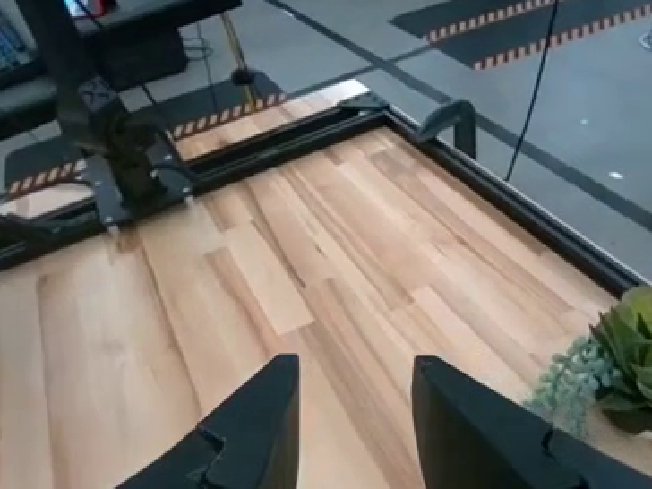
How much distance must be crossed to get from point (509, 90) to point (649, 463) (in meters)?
2.681

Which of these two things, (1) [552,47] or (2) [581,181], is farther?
(1) [552,47]

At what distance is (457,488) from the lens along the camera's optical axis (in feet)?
0.267

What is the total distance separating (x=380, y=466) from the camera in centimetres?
44.8

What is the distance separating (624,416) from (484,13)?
3699 mm

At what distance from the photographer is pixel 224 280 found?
0.656 meters

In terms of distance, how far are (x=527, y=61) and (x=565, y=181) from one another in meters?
1.102

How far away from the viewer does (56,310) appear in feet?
2.159

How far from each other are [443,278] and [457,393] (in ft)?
1.737

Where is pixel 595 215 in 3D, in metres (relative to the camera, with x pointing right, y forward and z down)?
(0.941, 2.060, -0.097)

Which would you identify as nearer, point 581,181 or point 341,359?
point 341,359

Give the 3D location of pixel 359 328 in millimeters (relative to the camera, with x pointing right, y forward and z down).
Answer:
(32, 568, 83)

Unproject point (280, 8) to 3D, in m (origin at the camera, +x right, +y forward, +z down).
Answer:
(-0.350, 4.483, -1.783)

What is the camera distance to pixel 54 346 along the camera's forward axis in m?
0.612

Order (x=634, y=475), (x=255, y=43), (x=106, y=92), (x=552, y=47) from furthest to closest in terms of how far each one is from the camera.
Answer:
(x=255, y=43)
(x=552, y=47)
(x=106, y=92)
(x=634, y=475)

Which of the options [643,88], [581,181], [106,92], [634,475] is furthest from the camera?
[643,88]

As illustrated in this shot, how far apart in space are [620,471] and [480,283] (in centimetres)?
54.1

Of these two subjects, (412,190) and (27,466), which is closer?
(27,466)

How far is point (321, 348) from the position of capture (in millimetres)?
554

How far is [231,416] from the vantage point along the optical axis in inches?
2.98

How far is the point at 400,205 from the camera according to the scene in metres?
0.720

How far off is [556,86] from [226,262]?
8.486 feet

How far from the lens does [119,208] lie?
77.1cm
